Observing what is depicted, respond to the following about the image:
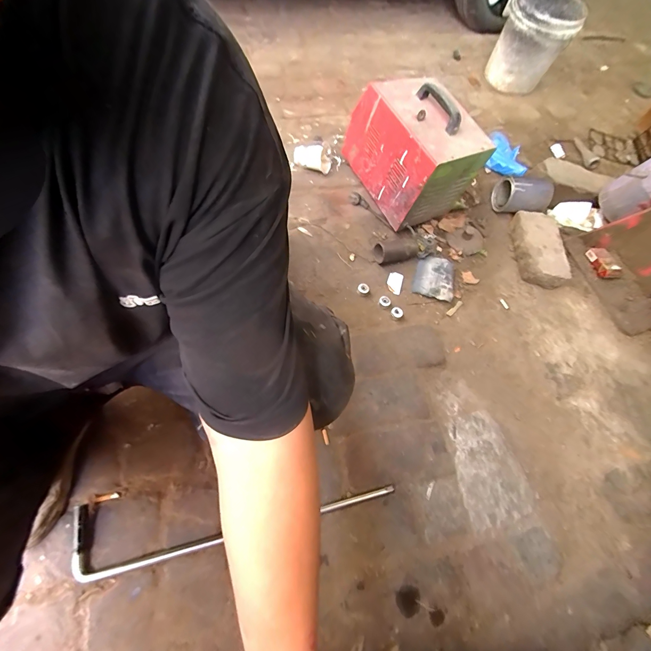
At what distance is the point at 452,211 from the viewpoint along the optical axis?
102.6cm

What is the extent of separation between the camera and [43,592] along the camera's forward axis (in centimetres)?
54.7

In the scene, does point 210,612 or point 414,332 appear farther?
point 414,332

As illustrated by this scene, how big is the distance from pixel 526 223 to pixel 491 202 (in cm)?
16.1

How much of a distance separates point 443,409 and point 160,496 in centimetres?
63.5

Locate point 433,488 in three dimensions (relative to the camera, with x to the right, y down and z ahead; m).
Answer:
(0.232, 0.348, 0.684)

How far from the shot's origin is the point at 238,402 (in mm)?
249

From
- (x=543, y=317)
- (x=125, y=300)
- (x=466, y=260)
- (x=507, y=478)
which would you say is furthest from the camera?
(x=466, y=260)

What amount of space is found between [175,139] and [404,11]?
1.87 metres

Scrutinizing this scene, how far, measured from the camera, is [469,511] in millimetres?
667

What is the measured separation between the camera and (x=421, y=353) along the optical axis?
0.81 metres

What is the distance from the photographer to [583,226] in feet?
3.42

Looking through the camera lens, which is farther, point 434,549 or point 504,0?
point 504,0

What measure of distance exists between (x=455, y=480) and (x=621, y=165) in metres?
1.32

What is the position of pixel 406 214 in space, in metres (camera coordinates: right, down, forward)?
(0.228, -0.310, 0.897)

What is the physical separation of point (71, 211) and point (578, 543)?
1042 millimetres

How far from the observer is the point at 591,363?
32.38 inches

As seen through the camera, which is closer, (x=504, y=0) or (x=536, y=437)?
(x=536, y=437)

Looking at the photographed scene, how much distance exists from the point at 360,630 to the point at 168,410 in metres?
0.55

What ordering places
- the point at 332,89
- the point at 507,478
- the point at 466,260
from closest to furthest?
the point at 507,478 < the point at 466,260 < the point at 332,89

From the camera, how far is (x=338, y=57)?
1296 millimetres

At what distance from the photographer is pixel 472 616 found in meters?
0.58

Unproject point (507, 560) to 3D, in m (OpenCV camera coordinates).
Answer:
(0.357, 0.460, 0.626)
